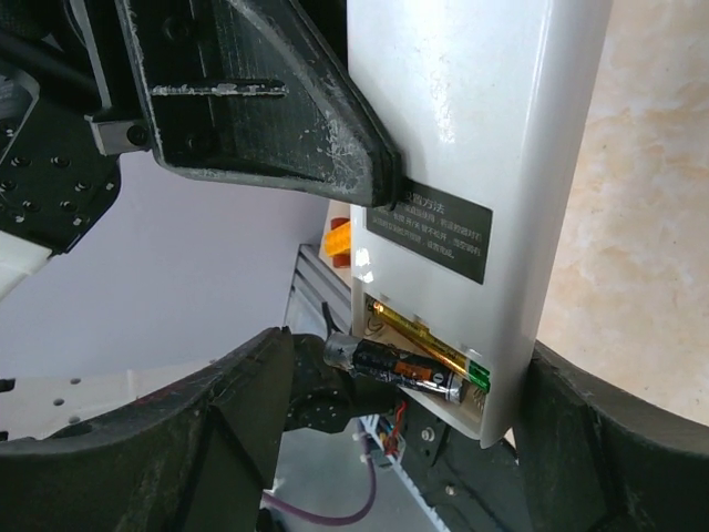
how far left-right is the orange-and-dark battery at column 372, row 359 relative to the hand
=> 5 mm left.
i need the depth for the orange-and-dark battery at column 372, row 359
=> 131 mm.
